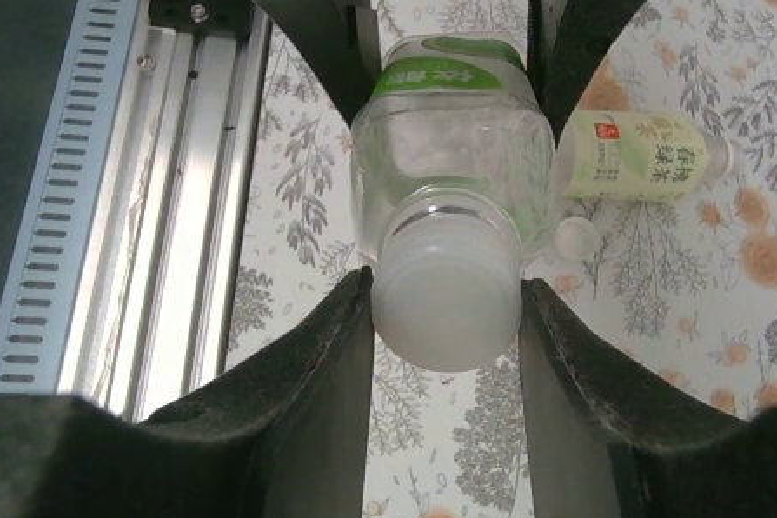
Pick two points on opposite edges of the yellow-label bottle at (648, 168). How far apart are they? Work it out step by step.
Real span ≈ 6.1 cm
Opposite edges: (647, 200), (650, 114)
Apparent span = √((650 − 647)² + (200 − 114)²) = 86 px
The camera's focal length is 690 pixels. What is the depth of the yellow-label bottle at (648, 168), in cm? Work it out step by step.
Depth = focal length × real span / apparent span = 690 × 6.1 / 86 = 48.9 cm
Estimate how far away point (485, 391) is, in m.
0.441
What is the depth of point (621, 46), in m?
0.558
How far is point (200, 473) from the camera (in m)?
0.048
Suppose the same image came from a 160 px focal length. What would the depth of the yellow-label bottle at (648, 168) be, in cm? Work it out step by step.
Depth = focal length × real span / apparent span = 160 × 6.1 / 86 = 11.3 cm
